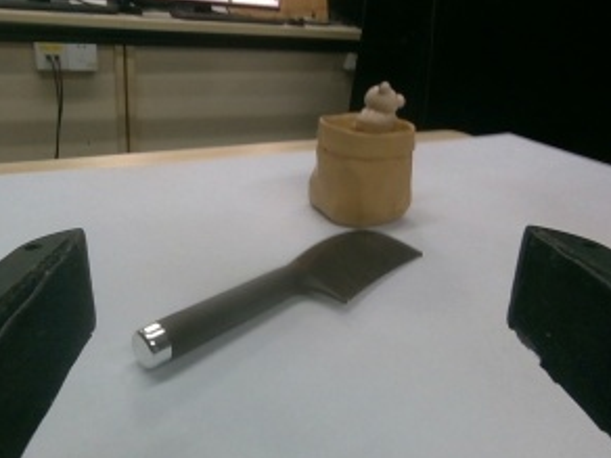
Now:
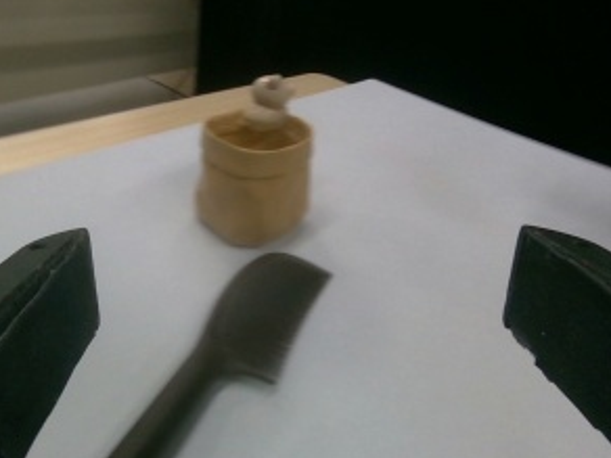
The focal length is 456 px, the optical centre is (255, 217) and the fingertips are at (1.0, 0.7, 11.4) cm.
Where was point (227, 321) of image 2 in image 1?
[314, 257]
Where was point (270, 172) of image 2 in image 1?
[372, 154]
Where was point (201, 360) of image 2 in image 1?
[287, 271]
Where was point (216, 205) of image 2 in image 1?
[325, 188]
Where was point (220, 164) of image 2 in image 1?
[329, 146]
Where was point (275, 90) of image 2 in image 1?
[384, 96]
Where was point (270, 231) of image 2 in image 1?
[369, 212]
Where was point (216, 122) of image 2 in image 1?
[332, 120]
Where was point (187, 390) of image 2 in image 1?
[270, 286]
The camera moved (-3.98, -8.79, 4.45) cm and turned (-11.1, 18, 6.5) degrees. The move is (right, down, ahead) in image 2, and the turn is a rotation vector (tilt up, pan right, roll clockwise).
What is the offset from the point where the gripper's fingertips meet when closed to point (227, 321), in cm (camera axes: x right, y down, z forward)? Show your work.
Same point in image 1: (314, 257)
Lens distortion: small
Without the rotation = (314, 257) rotated by (11.1, -18, -6.5) degrees = (168, 169)
Disparity in y = 169 - 321 = -152 px
Pixels from centre = 169 - 217 = -48 px
Depth = (focal length · move down - pixels from centre · move ahead) / disparity = (456 · (-8.79) - (-48) · 4.45) / (-152) = (-4008.24 - (-213.6)) / (-152) = -3794.64 / (-152) = 25.0 cm
Right of the camera = (x - centre x) · depth / focal length = (227 - 255) · 25.0 / 456 = -1.5 cm
Down from the camera = (y - centre y) · depth / focal length = (321 - 217) · 25.0 / 456 = 5.7 cm
From the fingertips = (right, down, depth) - fingertips = (-1.5, 5.7, 25.0) - (1.0, 0.7, 11.4) = (-2.5, 5.0, 13.6) cm
Between the fingers? no
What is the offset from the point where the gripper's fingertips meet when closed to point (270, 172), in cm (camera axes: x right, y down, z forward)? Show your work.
Same point in image 1: (372, 154)
Lens distortion: small
Without the rotation = (372, 154) rotated by (11.1, -18, -6.5) degrees = (215, 58)
Disparity in y = 58 - 172 = -114 px
Pixels from centre = 58 - 217 = -159 px
Depth = (focal length · move down - pixels from centre · move ahead) / disparity = (456 · (-8.79) - (-159) · 4.45) / (-114) = (-4008.24 - (-707.55)) / (-114) = -3300.69 / (-114) = 29.0 cm
Right of the camera = (x - centre x) · depth / focal length = (270 - 255) · 29.0 / 456 = 1.0 cm
Down from the camera = (y - centre y) · depth / focal length = (172 - 217) · 29.0 / 456 = -2.9 cm
From the fingertips = (right, down, depth) - fingertips = (1.0, -2.9, 29.0) - (1.0, 0.7, 11.4) = (0.0, -3.6, 17.6) cm
Between the fingers? no
